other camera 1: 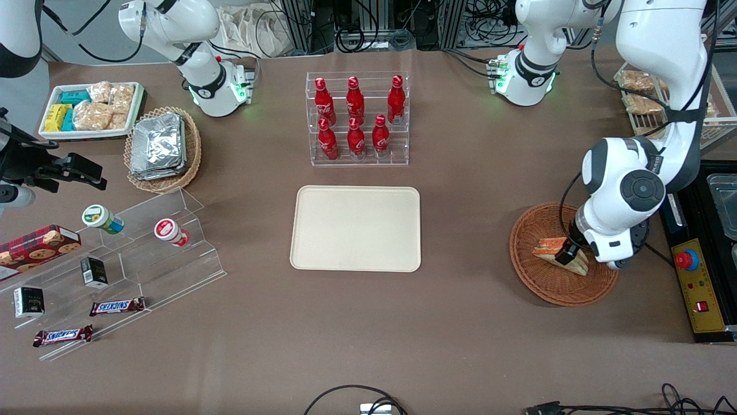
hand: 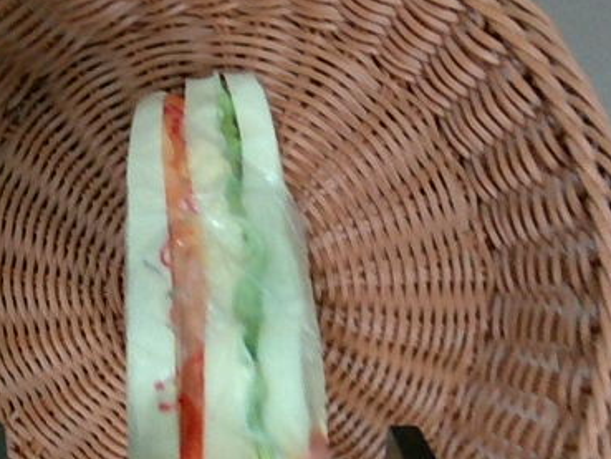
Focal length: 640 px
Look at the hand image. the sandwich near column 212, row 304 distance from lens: 163 mm
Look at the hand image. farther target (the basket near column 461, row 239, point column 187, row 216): The basket near column 461, row 239
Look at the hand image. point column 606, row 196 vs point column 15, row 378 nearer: Point column 606, row 196
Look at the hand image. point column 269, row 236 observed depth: 180 mm
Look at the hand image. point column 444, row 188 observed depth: 254 mm
